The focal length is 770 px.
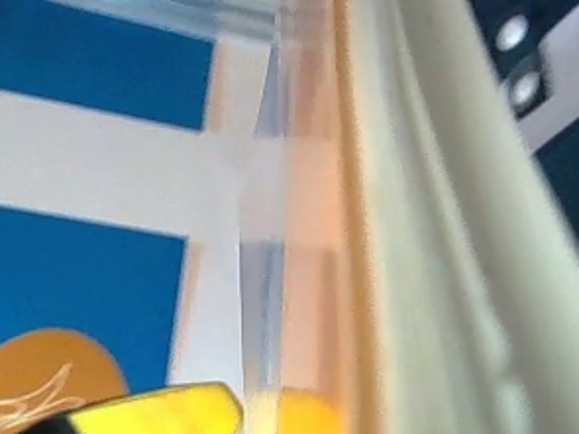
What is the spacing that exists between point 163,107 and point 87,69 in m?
0.081

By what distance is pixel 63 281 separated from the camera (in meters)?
0.722

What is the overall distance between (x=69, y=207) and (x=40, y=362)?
0.149 meters

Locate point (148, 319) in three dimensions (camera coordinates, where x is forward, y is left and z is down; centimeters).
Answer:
(74.3, 13.8, 10.0)

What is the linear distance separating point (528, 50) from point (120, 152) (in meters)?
0.470

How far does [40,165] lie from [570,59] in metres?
0.523

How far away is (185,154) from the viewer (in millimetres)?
784

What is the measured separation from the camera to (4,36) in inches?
29.13

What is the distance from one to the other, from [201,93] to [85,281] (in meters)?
0.225

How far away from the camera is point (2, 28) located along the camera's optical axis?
740mm

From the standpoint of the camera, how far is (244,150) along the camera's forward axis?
80.6cm

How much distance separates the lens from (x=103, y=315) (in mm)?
730

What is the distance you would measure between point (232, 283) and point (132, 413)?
1.705 feet

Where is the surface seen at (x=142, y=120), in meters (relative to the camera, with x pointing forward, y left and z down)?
(0.774, 0.146, -0.094)

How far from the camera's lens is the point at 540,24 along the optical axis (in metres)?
0.379

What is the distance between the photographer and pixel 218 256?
0.778 m

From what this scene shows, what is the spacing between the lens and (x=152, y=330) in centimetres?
74.3

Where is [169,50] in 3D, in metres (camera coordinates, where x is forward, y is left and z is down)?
(0.795, 0.121, -0.167)
